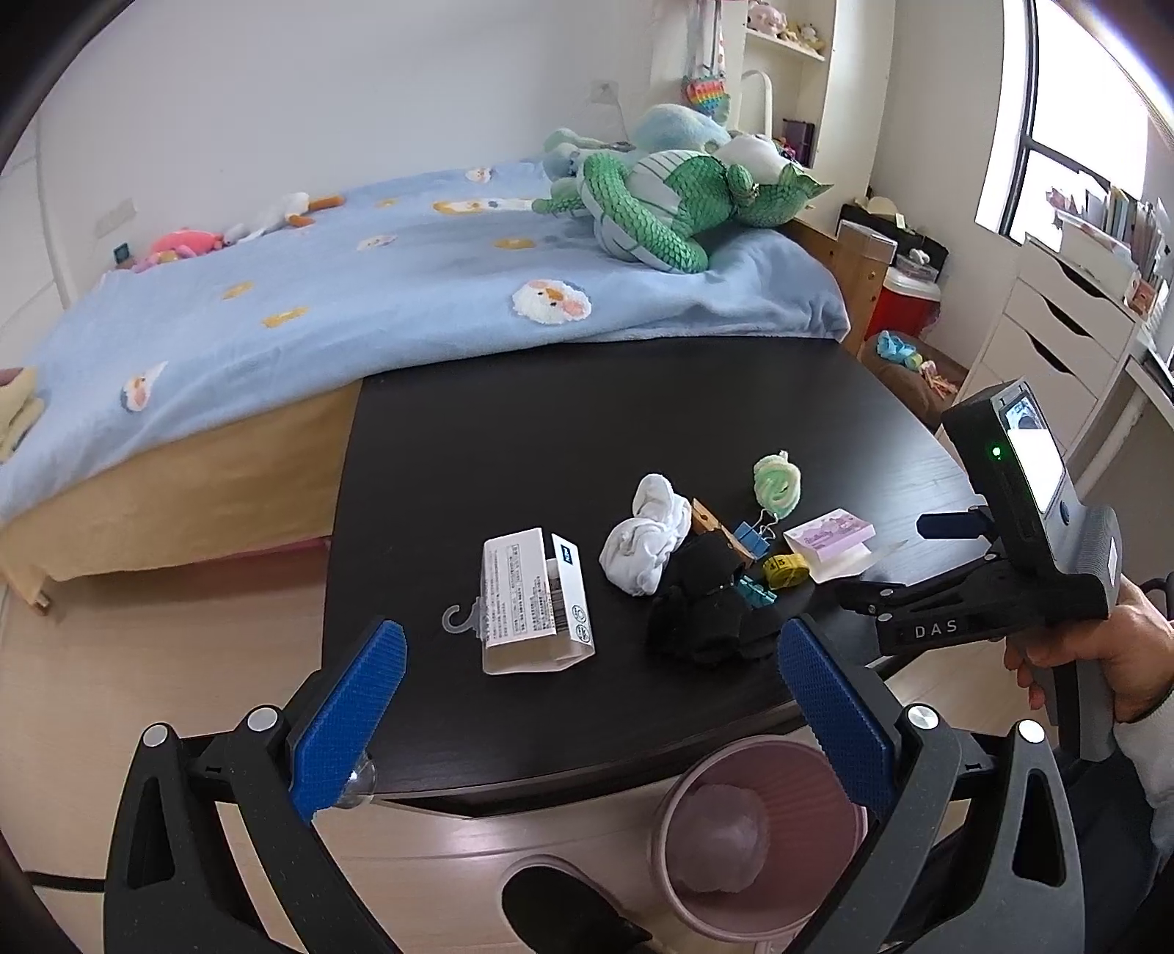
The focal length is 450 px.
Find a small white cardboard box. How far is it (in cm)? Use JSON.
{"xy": [536, 624], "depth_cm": 20.4}
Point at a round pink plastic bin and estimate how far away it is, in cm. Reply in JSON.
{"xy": [817, 829], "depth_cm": 34.3}
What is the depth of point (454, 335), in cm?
41.7
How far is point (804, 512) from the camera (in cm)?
31.4
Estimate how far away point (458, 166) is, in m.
1.096
